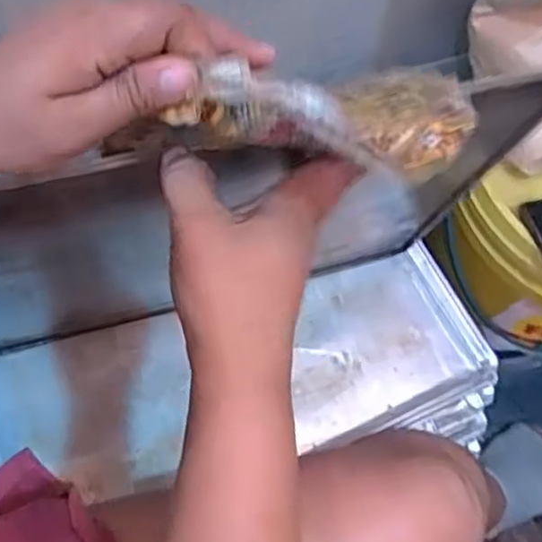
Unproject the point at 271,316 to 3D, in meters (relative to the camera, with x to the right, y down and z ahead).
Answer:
(-0.001, 0.018, 0.279)

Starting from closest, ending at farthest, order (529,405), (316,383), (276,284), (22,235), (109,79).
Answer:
1. (109,79)
2. (276,284)
3. (22,235)
4. (316,383)
5. (529,405)

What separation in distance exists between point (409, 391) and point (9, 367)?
38.2 centimetres

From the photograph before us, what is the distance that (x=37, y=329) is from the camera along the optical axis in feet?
1.897

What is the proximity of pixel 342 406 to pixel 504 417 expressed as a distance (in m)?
0.337

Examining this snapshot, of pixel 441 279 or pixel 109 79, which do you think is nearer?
pixel 109 79

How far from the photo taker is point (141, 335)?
2.107 ft

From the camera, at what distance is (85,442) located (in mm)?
601

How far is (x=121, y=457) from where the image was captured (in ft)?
1.967

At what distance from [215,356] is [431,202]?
37.1 centimetres

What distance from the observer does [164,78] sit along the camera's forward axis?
25.6cm

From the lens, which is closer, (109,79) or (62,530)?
(109,79)

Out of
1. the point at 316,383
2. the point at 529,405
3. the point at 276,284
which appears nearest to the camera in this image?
the point at 276,284

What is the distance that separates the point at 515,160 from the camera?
2.140ft

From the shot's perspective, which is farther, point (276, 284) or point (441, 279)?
point (441, 279)

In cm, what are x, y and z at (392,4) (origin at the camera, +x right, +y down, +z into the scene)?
(11.3, -25.3, 62.5)

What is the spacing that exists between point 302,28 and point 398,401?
0.364 m

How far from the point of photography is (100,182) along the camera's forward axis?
0.344 m

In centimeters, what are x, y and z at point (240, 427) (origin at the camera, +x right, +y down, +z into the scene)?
(-1.3, 6.0, 26.9)

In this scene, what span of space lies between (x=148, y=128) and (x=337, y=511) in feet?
0.831

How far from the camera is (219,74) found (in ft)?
0.809

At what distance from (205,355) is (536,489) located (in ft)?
2.225

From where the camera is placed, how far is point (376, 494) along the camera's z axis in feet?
1.382
